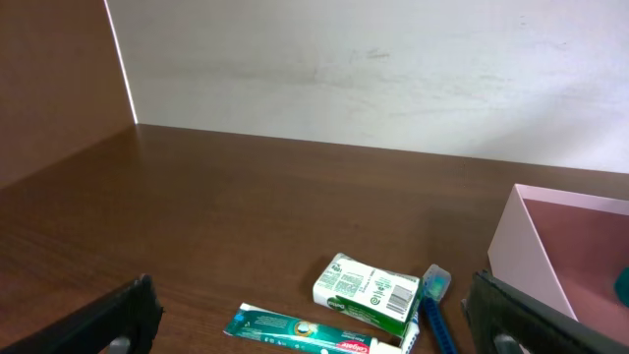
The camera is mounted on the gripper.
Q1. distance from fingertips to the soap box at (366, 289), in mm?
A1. Estimated at 197 mm.

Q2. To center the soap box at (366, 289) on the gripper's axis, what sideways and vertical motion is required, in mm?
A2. Go 44 mm right and 137 mm down.

